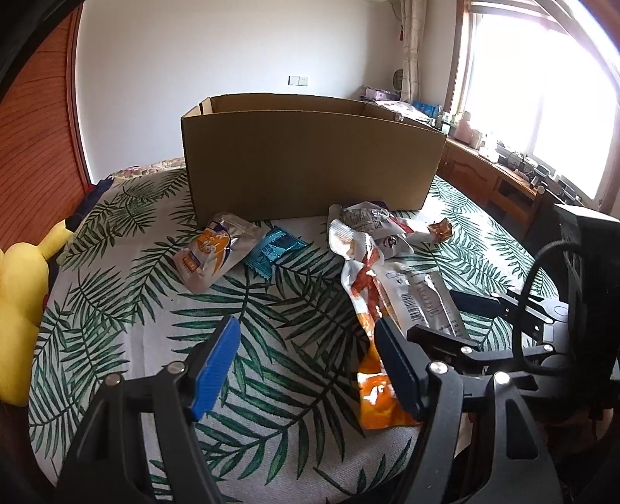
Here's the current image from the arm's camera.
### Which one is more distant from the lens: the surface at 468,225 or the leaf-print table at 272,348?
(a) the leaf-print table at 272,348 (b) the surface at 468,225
b

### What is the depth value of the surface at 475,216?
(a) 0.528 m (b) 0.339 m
b

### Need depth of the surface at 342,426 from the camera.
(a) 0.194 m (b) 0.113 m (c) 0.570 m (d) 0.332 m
b

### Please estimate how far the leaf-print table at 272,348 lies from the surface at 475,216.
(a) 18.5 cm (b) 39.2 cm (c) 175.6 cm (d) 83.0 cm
b

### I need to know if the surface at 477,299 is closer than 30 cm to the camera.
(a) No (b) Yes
b

